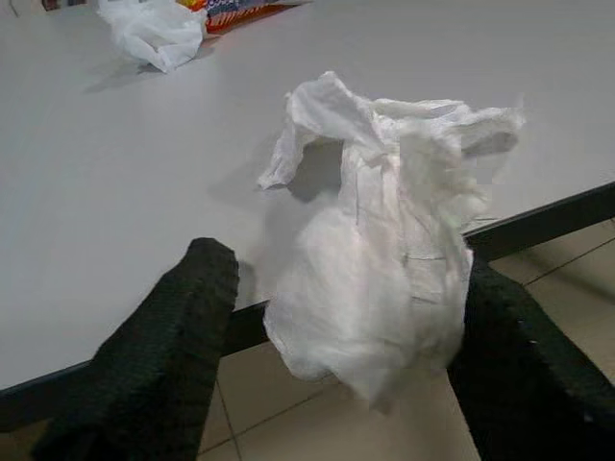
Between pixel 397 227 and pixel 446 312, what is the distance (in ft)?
0.06

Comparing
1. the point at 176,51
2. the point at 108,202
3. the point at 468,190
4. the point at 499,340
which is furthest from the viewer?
the point at 176,51

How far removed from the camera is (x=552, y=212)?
120 mm

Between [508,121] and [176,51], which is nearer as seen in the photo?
[508,121]

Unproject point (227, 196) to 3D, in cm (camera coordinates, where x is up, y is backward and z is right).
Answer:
(1.0, -14.4, -3.0)

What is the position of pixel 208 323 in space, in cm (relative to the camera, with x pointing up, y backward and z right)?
(-1.9, -7.6, -2.0)

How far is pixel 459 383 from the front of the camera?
0.262ft

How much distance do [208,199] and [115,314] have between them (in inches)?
2.02

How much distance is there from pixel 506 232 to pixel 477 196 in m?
0.02

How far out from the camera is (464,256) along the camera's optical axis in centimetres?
7.7

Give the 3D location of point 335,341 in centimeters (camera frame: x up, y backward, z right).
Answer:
(-2.2, -7.2, 0.5)

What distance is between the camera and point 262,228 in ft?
0.42

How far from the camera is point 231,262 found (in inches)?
3.82

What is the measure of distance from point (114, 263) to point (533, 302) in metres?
0.12

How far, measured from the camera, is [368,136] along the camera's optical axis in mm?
105

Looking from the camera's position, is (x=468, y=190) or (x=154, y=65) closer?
(x=468, y=190)

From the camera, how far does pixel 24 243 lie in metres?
0.14

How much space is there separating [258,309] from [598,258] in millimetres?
1068

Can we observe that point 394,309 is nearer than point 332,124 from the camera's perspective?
Yes

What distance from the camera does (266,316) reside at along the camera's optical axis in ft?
0.29

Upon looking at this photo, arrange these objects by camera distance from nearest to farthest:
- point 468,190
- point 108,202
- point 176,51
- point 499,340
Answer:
point 499,340
point 468,190
point 108,202
point 176,51

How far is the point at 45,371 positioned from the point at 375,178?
0.320ft

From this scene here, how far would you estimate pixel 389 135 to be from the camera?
105 millimetres
